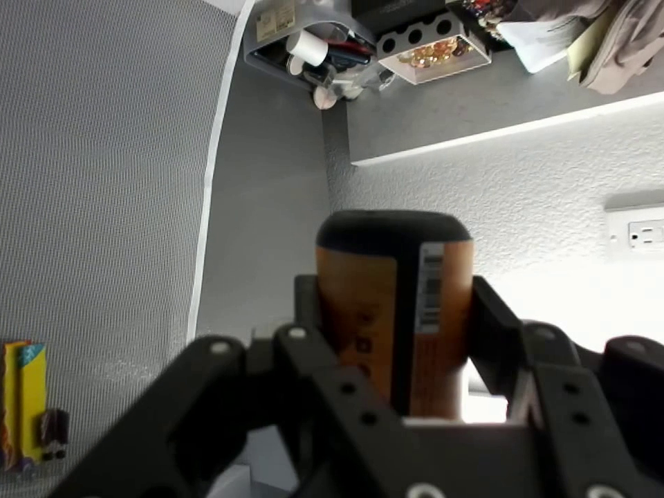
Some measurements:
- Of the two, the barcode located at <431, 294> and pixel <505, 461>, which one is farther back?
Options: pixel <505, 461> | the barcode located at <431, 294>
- the barcode located at <431, 294>
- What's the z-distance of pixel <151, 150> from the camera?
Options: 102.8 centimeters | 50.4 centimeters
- 50.4 centimeters
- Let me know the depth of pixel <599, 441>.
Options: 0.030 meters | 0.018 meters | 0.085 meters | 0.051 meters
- 0.085 meters
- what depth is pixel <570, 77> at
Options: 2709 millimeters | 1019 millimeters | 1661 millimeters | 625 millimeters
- 625 millimeters
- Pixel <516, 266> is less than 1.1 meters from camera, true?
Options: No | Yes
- Yes
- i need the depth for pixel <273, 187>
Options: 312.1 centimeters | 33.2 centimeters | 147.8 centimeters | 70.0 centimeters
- 70.0 centimeters
